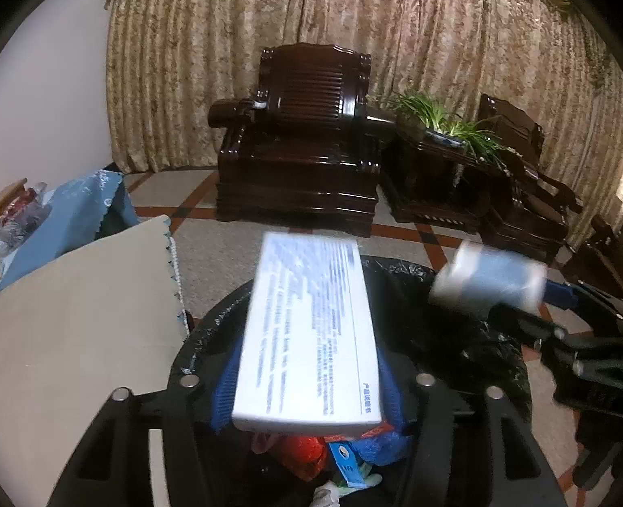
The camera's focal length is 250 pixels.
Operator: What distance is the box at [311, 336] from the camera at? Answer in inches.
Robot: 3.8 inches
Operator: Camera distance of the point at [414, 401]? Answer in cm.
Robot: 6.6 centimetres
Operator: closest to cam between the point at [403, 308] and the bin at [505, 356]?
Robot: The bin at [505, 356]
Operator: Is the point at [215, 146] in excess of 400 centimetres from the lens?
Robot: Nope
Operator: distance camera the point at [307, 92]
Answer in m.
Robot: 1.333 metres
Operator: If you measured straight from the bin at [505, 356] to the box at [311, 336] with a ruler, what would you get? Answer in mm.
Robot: 229 millimetres
